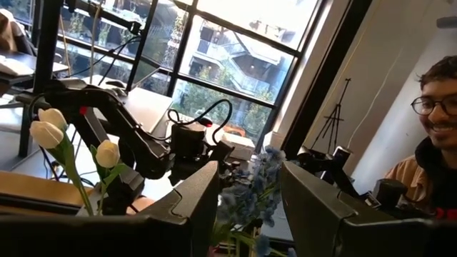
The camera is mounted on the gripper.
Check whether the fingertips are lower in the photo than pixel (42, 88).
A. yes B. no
A
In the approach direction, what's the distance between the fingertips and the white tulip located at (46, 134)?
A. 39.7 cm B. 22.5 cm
B
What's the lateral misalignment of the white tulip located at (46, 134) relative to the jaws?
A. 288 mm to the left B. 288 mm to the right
A
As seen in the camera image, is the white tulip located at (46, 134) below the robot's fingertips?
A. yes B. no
B
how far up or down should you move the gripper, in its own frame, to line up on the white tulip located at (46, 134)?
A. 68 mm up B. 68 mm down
B
